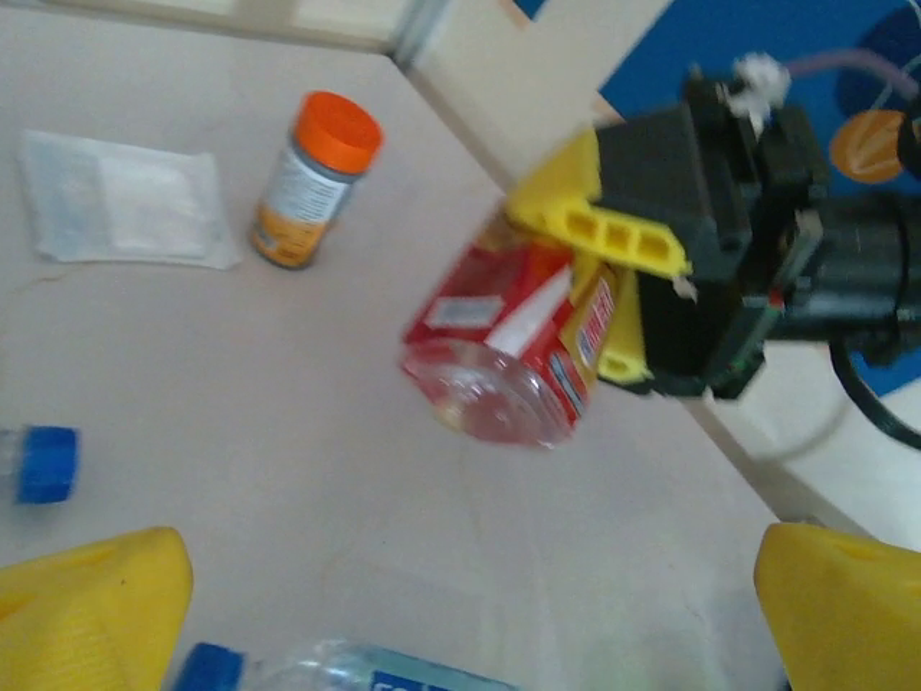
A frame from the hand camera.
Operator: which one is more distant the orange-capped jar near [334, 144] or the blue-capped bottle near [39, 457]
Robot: The orange-capped jar.
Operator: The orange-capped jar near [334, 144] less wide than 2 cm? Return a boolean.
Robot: False
